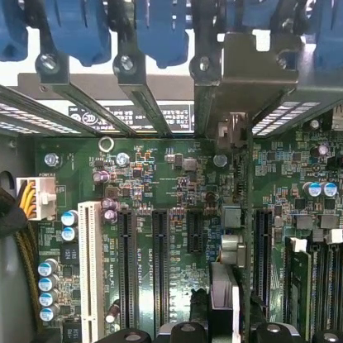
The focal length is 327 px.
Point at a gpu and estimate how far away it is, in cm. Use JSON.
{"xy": [225, 301], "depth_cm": 12.7}
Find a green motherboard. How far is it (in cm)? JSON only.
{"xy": [153, 178], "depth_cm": 19.6}
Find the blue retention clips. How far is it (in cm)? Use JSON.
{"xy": [159, 30], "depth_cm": 7.4}
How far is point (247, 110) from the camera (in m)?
0.123
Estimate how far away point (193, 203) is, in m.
0.198
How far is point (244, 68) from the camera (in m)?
0.087
